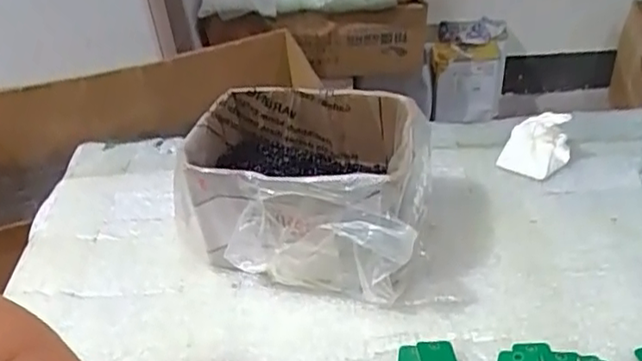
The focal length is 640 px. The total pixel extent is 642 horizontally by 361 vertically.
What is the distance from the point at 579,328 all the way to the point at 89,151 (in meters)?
0.37

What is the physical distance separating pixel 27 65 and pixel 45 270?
947 mm

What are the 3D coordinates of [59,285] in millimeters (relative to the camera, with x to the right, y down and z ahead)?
(-159, 64, 389)

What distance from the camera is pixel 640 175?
1.413 feet

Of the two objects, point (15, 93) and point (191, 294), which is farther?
point (15, 93)

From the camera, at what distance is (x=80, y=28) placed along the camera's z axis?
1.23 metres

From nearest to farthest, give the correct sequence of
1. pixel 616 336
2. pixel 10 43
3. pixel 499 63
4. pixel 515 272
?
pixel 616 336 → pixel 515 272 → pixel 10 43 → pixel 499 63

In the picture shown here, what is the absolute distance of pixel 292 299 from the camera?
0.37 m

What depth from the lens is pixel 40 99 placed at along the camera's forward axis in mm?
1305

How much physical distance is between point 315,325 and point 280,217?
64 mm

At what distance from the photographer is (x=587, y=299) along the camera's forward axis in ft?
1.16

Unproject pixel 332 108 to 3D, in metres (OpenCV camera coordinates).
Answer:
(0.007, -0.045, 0.399)

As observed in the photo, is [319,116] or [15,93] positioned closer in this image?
[319,116]

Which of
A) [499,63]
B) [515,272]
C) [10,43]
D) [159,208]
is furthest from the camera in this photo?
[499,63]

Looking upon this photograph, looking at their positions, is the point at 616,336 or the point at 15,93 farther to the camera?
the point at 15,93

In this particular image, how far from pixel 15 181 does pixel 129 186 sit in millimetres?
966

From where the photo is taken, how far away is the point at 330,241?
13.41 inches

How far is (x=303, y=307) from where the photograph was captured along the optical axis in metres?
0.36

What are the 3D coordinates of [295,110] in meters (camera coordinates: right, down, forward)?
(-0.016, -0.045, 0.404)

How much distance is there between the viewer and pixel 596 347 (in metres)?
0.33

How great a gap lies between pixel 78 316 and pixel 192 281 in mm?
68

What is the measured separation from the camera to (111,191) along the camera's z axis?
0.46 m

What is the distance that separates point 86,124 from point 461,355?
1166 mm
